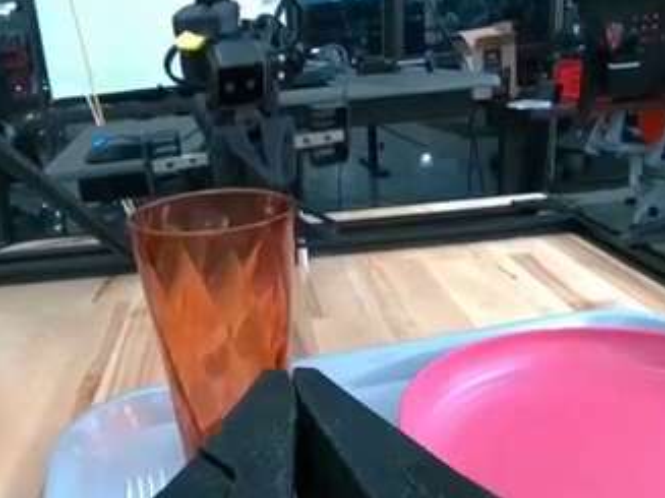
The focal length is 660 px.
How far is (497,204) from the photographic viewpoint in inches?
35.66

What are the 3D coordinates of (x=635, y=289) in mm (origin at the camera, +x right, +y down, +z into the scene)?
(267, 38, 639)

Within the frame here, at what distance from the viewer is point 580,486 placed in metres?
0.369

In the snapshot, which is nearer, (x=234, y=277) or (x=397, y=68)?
(x=234, y=277)

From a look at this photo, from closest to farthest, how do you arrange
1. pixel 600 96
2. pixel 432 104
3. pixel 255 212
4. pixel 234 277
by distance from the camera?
1. pixel 234 277
2. pixel 255 212
3. pixel 432 104
4. pixel 600 96

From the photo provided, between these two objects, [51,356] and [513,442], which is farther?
[51,356]

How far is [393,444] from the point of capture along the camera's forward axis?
7.8cm

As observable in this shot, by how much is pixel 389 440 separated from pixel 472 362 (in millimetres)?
388

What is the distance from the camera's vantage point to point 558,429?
418mm

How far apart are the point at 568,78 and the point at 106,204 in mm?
1942

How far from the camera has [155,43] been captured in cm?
285.0

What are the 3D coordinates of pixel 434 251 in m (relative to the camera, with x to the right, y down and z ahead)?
(0.109, 0.003, 0.766)

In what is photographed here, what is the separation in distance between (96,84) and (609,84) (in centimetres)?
202.4

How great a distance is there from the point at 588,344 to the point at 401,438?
0.430 m

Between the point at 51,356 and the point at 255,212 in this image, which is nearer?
the point at 255,212

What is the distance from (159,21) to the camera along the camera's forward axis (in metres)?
2.827

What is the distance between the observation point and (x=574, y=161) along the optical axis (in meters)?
3.640

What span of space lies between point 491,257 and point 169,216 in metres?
0.463

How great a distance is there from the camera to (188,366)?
12.92 inches

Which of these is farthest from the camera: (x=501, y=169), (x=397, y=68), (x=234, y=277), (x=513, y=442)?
(x=501, y=169)

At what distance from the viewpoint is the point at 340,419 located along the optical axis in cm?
8.4

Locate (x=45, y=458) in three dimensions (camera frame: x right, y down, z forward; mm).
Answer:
(-187, 137, 403)

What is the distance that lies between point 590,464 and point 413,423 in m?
0.098
